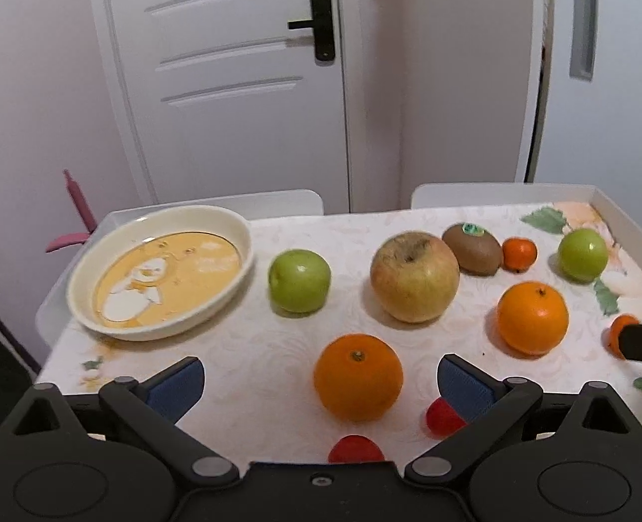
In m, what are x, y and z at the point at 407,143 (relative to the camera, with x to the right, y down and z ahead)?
(0.286, -0.391, 1.173)

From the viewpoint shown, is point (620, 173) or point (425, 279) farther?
point (620, 173)

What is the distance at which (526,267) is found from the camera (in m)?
0.332

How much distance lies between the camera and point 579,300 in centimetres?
30.2

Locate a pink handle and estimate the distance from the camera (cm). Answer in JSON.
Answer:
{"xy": [80, 206], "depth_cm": 51.4}

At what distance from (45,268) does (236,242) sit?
76.0cm

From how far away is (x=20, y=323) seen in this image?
675mm

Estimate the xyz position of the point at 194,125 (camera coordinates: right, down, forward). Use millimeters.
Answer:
(-446, -483, 1205)

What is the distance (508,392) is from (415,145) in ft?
3.537

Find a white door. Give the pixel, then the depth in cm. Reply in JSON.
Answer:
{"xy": [227, 54], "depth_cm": 106.2}

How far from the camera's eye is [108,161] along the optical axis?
1.124m

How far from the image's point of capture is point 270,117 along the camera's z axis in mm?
1202

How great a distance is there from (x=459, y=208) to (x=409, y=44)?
30.69 inches

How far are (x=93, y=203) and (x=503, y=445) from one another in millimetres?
1264

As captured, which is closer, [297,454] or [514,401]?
[514,401]

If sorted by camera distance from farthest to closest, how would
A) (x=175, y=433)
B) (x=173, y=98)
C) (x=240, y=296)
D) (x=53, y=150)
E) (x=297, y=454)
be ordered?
(x=173, y=98)
(x=53, y=150)
(x=240, y=296)
(x=297, y=454)
(x=175, y=433)

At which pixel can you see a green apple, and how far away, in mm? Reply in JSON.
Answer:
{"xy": [299, 279], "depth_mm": 297}

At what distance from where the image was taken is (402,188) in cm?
134.6

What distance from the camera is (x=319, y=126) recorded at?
4.016 ft

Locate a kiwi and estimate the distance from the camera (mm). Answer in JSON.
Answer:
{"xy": [471, 248], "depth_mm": 331}

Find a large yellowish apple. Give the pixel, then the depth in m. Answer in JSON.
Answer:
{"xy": [414, 275], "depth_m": 0.268}

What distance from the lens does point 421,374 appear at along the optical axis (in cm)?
26.0
